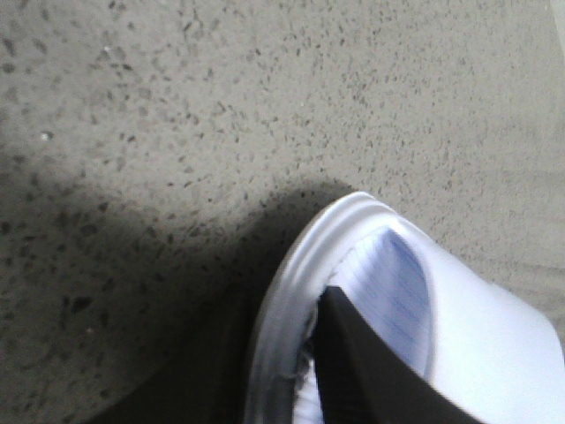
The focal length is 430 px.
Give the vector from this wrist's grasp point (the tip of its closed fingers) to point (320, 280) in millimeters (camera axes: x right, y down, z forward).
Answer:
(10, -10, -1)

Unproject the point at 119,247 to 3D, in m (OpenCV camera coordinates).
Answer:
(-0.038, 0.012, 0.102)

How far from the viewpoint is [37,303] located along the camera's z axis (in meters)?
0.090

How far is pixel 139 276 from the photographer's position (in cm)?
10.6

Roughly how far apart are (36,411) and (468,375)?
0.121 meters

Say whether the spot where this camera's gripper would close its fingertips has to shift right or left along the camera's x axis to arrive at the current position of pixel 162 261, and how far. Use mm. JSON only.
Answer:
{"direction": "left", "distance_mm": 30}

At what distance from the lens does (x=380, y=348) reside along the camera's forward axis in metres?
0.085

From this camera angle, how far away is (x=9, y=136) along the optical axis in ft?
0.279

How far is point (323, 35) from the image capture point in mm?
150

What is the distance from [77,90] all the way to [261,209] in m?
0.061

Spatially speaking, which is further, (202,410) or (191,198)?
(191,198)

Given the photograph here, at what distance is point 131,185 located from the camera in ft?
0.339

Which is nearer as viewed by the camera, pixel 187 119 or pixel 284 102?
pixel 187 119

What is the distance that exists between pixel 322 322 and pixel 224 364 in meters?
0.031

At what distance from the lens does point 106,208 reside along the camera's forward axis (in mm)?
99

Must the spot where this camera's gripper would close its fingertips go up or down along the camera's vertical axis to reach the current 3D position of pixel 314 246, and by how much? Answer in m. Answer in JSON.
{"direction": "up", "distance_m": 0.019}

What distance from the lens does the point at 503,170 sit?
0.916 ft

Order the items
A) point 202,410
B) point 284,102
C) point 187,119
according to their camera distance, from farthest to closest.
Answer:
point 284,102 → point 187,119 → point 202,410

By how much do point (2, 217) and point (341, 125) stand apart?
0.361 feet

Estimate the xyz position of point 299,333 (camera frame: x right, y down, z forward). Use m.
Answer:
(0.004, 0.035, 0.109)

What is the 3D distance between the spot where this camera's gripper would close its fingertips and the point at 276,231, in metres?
0.030

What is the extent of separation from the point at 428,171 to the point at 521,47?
150mm

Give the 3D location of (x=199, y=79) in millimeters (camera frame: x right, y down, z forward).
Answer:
(-22, -30, 115)

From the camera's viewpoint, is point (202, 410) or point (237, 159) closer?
point (202, 410)

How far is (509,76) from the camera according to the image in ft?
0.914

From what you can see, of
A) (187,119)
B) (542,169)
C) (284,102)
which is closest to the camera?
(187,119)

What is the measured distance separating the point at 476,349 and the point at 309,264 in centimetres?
7.2
